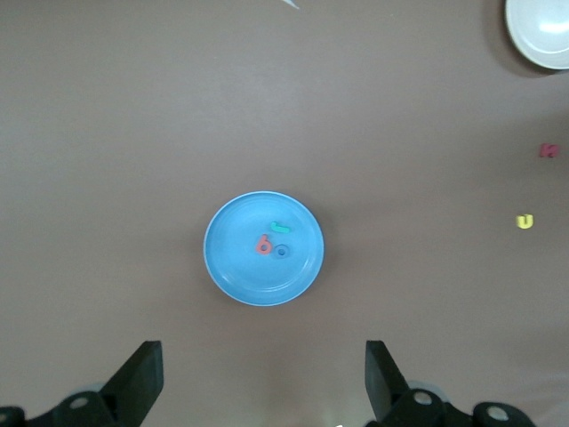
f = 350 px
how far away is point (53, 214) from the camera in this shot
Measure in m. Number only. 0.564
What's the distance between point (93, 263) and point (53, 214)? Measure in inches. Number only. 4.0
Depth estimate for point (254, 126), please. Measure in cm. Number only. 55.4
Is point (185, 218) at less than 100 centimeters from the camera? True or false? true
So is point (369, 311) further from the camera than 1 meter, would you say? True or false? false
